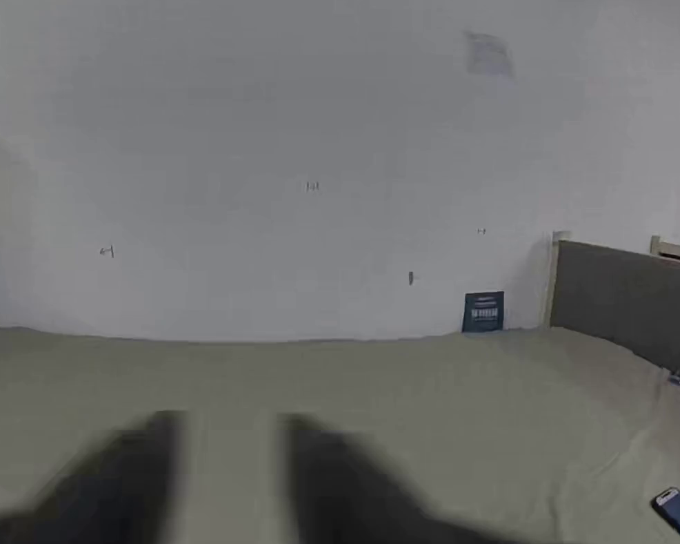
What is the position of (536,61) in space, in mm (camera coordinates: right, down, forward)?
(840, -800, 1327)

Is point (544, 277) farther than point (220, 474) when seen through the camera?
Yes

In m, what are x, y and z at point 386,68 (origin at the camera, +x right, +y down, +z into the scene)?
(0.183, -0.654, 1.181)

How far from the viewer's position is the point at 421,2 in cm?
117.2

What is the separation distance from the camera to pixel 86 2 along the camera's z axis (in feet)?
2.90

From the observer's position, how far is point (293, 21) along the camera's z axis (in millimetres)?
1078

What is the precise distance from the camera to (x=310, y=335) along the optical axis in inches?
49.51

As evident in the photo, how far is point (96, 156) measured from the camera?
99.8 cm

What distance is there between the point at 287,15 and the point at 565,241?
1.24m

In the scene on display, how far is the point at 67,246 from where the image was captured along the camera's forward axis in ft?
3.35

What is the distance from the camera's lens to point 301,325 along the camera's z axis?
1244 millimetres

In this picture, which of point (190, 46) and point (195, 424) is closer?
point (195, 424)

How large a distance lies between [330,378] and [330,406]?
140 millimetres

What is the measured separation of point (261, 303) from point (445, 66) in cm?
102.2

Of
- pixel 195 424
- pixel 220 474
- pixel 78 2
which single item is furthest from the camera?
pixel 78 2

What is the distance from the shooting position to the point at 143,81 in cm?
99.3

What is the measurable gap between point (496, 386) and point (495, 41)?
3.907 feet

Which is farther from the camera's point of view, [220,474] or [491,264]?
[491,264]

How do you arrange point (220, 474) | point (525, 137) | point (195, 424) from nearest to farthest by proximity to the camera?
1. point (220, 474)
2. point (195, 424)
3. point (525, 137)

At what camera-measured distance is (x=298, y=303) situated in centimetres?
123.1

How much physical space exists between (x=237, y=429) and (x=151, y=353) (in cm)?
46.0

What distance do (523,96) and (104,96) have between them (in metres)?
1.49

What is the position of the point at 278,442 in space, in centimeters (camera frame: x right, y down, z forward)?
(-9.5, 30.0, 64.5)
